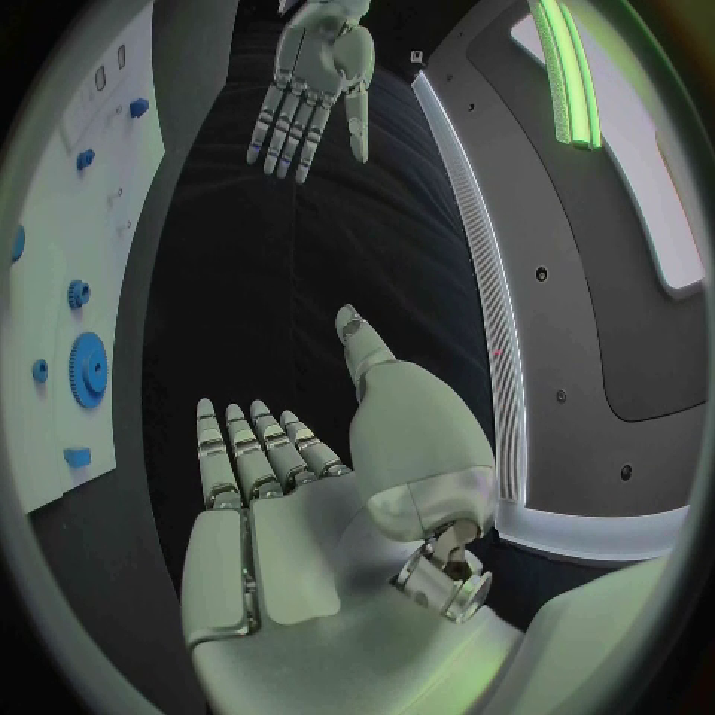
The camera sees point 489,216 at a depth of one thousand one hundred thirty-eight millimetres.
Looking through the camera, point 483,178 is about one thousand one hundred thirty-six millimetres away.
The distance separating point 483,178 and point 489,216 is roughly two hundred ninety-nine millimetres.
